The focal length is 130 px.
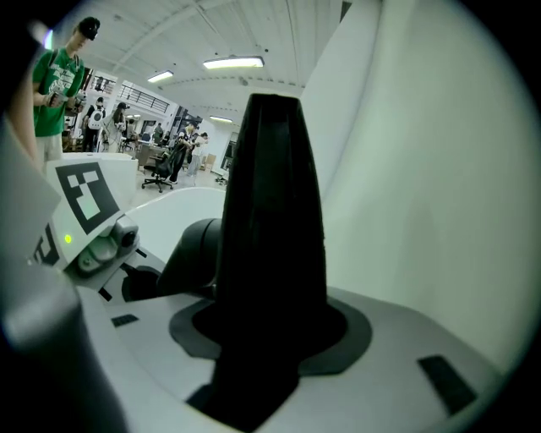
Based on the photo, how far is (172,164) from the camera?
2.17 m

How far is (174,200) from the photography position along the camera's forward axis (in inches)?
32.30

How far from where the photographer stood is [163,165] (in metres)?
2.04

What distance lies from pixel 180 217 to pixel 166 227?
0.14m

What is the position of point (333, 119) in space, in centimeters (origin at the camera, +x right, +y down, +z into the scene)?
(18.4, -28.8, 30.0)

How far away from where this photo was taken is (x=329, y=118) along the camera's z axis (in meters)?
0.30

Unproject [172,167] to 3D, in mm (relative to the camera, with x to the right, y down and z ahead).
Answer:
(-2097, -1056, 2231)

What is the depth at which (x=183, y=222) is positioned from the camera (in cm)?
87.3

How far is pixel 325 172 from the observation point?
0.34m

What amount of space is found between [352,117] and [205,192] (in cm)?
108.3

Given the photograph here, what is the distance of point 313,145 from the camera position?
334 millimetres

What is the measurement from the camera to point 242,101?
9.894 feet

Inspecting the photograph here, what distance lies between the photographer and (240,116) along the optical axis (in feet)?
13.57

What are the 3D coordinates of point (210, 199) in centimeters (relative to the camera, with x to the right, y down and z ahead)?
(-51.4, -15.5, 102.6)
